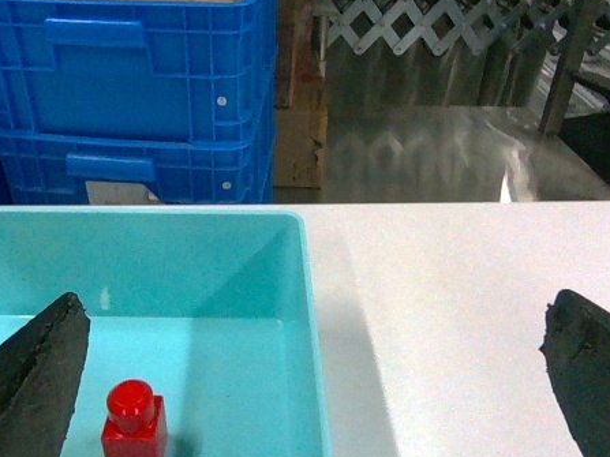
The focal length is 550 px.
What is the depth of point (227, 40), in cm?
57.0
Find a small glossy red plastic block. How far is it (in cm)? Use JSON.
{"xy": [134, 433], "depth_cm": 31.2}
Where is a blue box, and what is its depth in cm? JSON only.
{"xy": [116, 68], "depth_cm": 59.6}
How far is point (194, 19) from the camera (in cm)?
56.1
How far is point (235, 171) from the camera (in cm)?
63.9
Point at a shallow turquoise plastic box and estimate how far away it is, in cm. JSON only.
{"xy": [198, 296], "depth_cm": 43.4}
